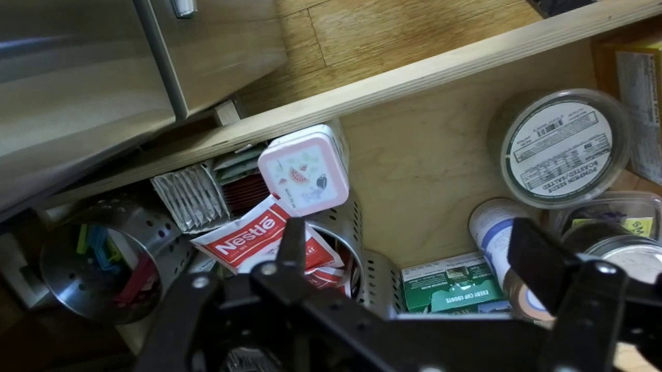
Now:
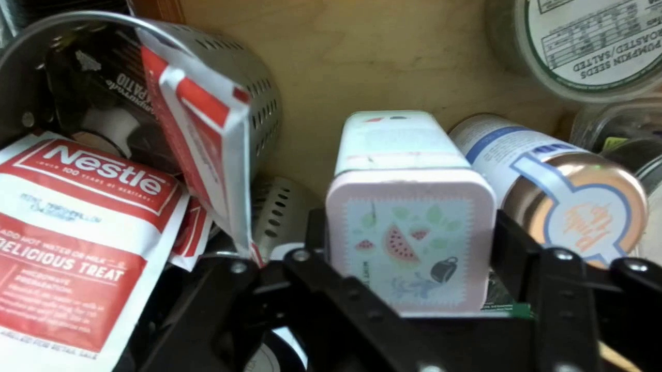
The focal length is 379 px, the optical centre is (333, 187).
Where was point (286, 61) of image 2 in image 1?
[362, 183]
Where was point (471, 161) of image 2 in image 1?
[487, 244]
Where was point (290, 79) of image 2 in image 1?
[366, 192]
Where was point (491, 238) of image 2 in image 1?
moved
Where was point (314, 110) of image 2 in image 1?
[382, 208]
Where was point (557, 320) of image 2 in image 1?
on the gripper
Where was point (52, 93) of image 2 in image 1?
hidden
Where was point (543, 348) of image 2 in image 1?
on the gripper
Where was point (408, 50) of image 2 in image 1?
[439, 167]
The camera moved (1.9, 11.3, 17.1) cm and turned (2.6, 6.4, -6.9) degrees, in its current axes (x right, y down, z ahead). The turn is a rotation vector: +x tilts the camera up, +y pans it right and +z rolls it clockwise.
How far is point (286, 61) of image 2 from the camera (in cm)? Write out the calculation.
In image 1: (362, 183)
Lens distortion: small
Without the rotation = (362, 183) rotated by (-2.6, -6.4, 6.9) degrees = (319, 201)
Shift in y = 201 - 61 = 140 px
Pixels from centre = 201 - 187 = 14 px
Depth = (focal length × move down - pixels from centre × move ahead) / shift = (379 × 11.3 - 14 × 17.1) / 140 = (4282.7 - 239.4) / 140 = 4043.3 / 140 = 28.9 cm
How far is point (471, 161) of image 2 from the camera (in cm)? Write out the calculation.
In image 1: (487, 244)
Lens distortion: small
Without the rotation = (487, 244) rotated by (-2.6, -6.4, 6.9) degrees = (432, 274)
Shift in y = 274 - 161 = 113 px
Pixels from centre = 274 - 187 = 87 px
Depth = (focal length × move down - pixels from centre × move ahead) / shift = (379 × 11.3 - 87 × 17.1) / 113 = (4282.7 - 1487.7) / 113 = 2795 / 113 = 24.7 cm
